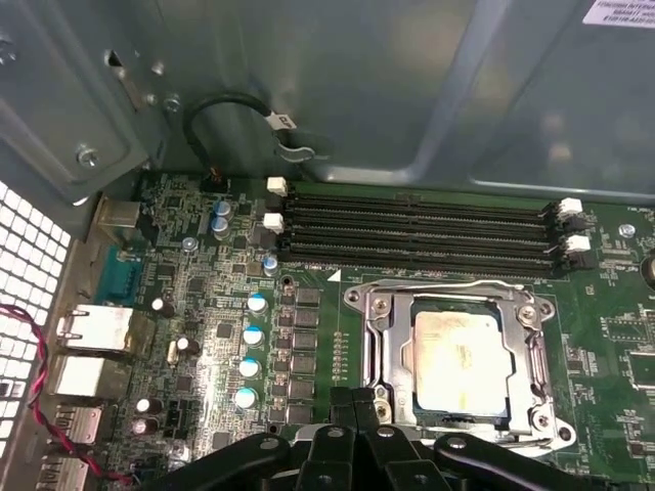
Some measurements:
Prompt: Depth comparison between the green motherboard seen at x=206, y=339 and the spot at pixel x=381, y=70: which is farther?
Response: Of the green motherboard seen at x=206, y=339 and the spot at pixel x=381, y=70, the camera is farther from the green motherboard seen at x=206, y=339.

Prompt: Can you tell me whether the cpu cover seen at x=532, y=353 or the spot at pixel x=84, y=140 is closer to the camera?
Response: Comparing the cpu cover seen at x=532, y=353 and the spot at pixel x=84, y=140, the smaller distance from the camera belongs to the spot at pixel x=84, y=140.

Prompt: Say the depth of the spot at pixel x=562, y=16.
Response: The distance between the lens and the spot at pixel x=562, y=16 is 12.6cm.

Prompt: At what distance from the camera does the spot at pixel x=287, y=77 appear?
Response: The distance between the lens and the spot at pixel x=287, y=77 is 15.8cm.

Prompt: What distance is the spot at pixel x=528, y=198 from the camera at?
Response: The camera sees the spot at pixel x=528, y=198 at a depth of 21.8cm.

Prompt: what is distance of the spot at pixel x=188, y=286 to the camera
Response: In this image, the depth of the spot at pixel x=188, y=286 is roughly 19.2cm.

